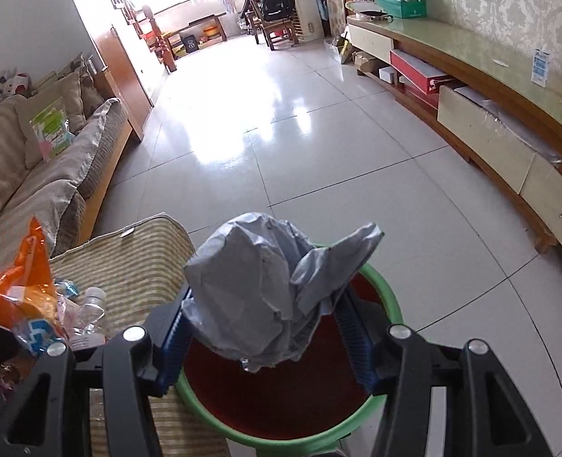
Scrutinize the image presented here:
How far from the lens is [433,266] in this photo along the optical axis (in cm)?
71.2

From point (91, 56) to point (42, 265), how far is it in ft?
6.278

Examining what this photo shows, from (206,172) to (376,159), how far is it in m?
0.757

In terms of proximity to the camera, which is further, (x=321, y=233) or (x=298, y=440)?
(x=321, y=233)

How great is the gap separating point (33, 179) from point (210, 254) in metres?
1.494

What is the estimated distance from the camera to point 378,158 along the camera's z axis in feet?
3.417

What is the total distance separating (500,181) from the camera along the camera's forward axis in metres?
0.731

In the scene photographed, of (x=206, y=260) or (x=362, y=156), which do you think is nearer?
(x=206, y=260)

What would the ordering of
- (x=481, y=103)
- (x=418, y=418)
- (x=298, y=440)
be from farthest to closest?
(x=481, y=103), (x=298, y=440), (x=418, y=418)

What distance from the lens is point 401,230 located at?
0.814 m

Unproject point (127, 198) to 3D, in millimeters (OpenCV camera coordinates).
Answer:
(-794, -146, 1296)

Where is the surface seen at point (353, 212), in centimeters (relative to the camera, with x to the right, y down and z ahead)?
(23.9, -5.1, 90.7)

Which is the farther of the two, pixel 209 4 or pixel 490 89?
pixel 209 4

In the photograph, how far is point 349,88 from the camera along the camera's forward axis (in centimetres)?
148.9

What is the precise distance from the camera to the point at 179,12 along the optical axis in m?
3.046

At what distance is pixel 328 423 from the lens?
229mm

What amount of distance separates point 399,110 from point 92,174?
149.0cm

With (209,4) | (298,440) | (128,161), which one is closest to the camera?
(298,440)

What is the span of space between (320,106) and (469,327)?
127.9 centimetres

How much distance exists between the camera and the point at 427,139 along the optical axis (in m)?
1.049

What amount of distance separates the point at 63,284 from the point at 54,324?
32.1cm

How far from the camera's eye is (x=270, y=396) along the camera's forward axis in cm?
29.2

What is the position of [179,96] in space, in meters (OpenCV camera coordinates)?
(-0.895, -1.163, 2.171)
